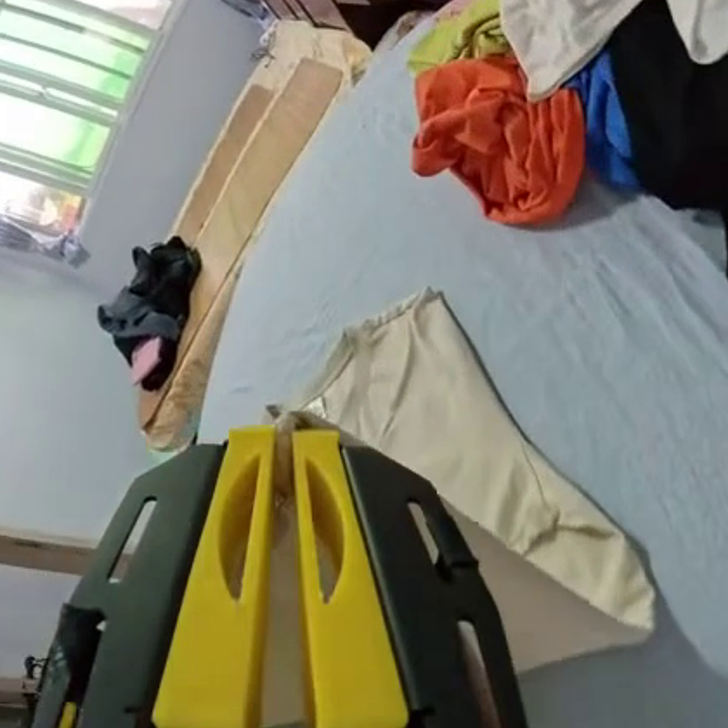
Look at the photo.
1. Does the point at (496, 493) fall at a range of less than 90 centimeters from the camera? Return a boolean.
True
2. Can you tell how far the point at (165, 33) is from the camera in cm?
Roughly 345 centimeters
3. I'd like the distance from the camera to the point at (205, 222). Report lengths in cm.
Roughly 309 centimeters
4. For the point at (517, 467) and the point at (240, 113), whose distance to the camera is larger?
The point at (240, 113)
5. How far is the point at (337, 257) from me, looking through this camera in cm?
Roughly 96 centimeters
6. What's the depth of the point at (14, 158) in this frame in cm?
Roughly 365 centimeters
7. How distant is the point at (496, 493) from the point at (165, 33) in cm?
Roughly 455 centimeters
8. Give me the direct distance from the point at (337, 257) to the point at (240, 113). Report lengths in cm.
Roughly 301 centimeters
